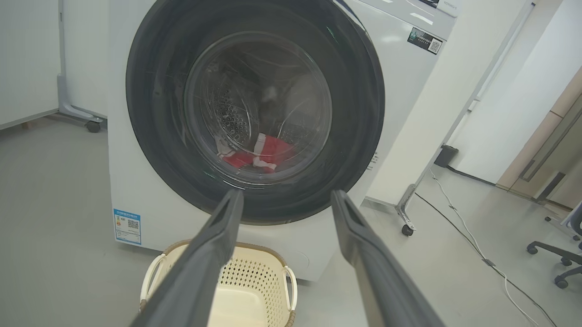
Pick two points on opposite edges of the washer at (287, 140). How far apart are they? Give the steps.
Actual size ≈ 59.7 cm
Edge pixels: (108, 140), (394, 140)
Size in pixels = 394 - 108 = 286 px
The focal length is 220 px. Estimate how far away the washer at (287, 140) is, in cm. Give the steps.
Distance from the camera = focal length * actual size / size in pixels = 220 * 59.7 / 286 = 45.9 cm
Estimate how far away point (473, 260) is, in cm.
113.5
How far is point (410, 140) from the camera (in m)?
1.06
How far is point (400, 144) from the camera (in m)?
1.07
